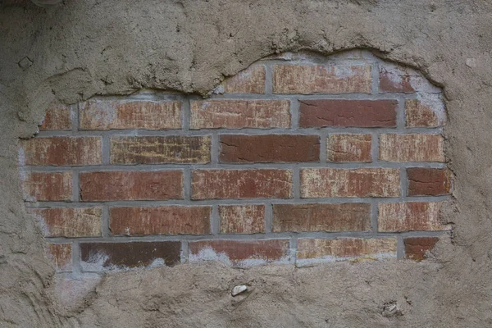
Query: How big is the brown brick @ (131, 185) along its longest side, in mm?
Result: approx. 230 mm
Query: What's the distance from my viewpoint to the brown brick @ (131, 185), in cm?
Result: approx. 167.1 cm
